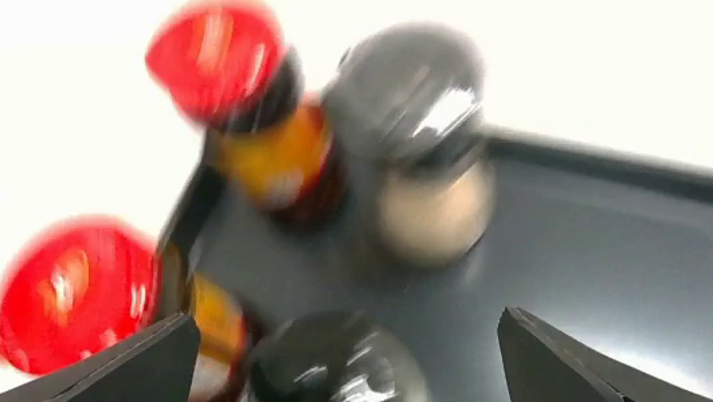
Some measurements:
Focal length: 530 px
How far to go forward till I'm level with the grey-lidded jar at (403, 98)?
1) 5.5 cm
2) 9.5 cm
=> 2) 9.5 cm
Along the approach direction, how far is the tray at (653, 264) past the fingertips?
1) 10.0 cm
2) 6.0 cm
3) 16.8 cm
=> 1) 10.0 cm
Relative to the TCP, is the tray off to the right?
1) No
2) Yes
=> 2) Yes
Is 24 cm more than the distance from the fingertips to the red-lidded jar at (226, 67)?
1) No
2) Yes
=> 2) Yes
Work out how far left or right the grey-lidded jar at (403, 98) is from the claw.
1) left by 2.0 cm
2) right by 2.0 cm
=> 2) right by 2.0 cm
